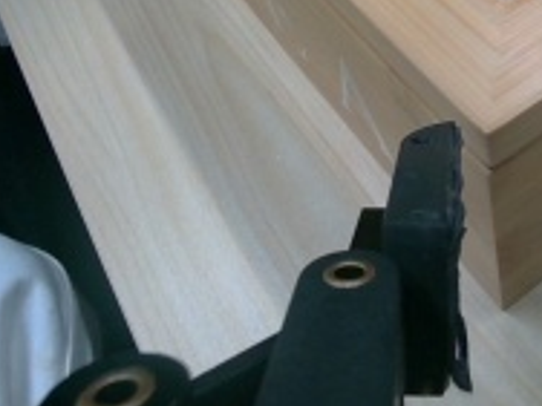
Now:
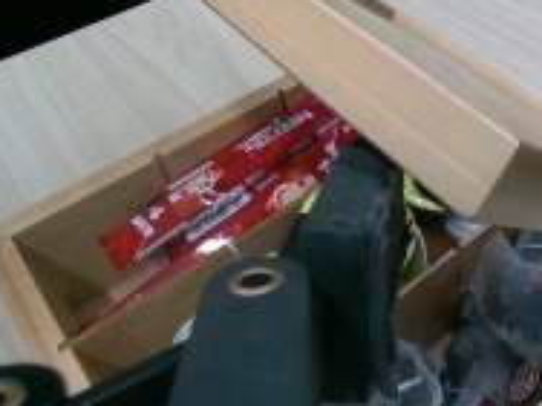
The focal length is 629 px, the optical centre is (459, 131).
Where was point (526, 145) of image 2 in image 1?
moved
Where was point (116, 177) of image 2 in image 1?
out of view
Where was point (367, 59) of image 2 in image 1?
moved
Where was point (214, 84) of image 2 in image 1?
out of view
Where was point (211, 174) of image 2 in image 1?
out of view
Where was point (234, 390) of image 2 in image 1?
on the gripper
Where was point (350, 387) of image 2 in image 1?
on the gripper
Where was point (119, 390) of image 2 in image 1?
on the gripper
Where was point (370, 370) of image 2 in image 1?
on the gripper
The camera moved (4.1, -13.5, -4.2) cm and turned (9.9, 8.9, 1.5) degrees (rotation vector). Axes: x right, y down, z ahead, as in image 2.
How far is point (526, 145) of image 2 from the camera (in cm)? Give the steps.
Same point in image 1: it moved, so can't triangulate
Depth ~ 7.8 cm
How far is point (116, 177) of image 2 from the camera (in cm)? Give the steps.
Same point in image 1: out of view, so can't triangulate
Depth ~ 29.2 cm
